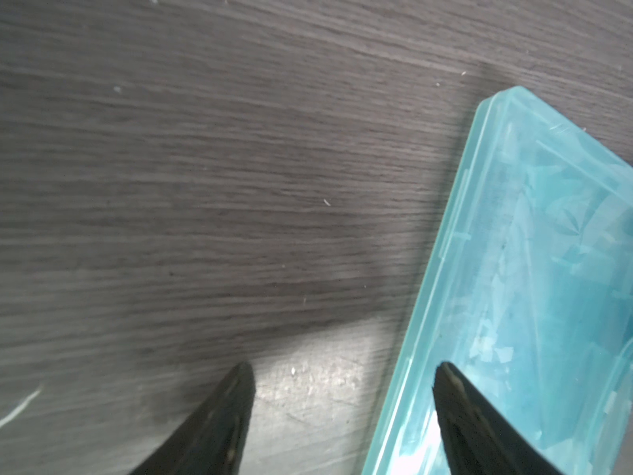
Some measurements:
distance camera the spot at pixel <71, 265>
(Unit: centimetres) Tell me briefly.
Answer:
The spot at pixel <71, 265> sits 8.1 cm from the camera.
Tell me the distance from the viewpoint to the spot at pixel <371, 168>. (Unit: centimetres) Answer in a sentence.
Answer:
Relative to the camera, the spot at pixel <371, 168> sits at a depth of 10.1 cm.
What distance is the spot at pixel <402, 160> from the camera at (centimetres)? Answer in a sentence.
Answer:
Looking through the camera, the spot at pixel <402, 160> is about 10.3 cm away.
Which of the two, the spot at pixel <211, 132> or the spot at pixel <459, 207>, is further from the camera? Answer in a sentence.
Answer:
Given the spot at pixel <211, 132> and the spot at pixel <459, 207>, the farther one from the lens is the spot at pixel <459, 207>.
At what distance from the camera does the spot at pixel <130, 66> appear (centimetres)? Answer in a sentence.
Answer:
The camera's distance to the spot at pixel <130, 66> comes out to 7.7 cm.
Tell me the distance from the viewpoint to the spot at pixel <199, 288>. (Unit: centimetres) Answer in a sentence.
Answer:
The photo places the spot at pixel <199, 288> at a depth of 9.1 cm.
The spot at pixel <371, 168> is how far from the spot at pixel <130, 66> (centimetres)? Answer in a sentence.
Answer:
A string stretched from the spot at pixel <130, 66> to the spot at pixel <371, 168> would measure 7.9 cm.
